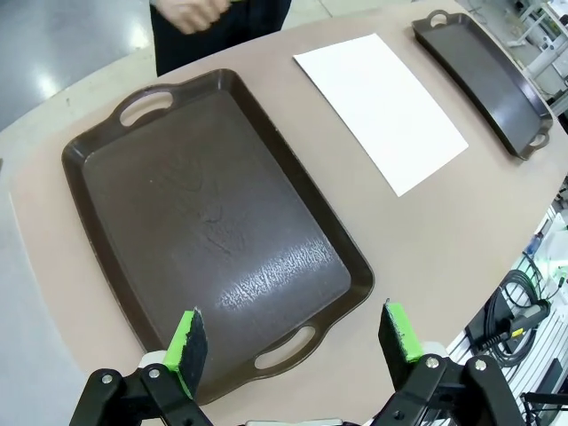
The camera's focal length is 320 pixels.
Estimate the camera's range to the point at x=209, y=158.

42.4 cm

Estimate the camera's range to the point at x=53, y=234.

36.1 cm

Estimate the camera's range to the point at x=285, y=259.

40.3 cm

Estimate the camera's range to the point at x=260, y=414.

34.3 cm

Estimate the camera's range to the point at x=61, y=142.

39.7 cm

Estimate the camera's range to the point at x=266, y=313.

37.9 cm

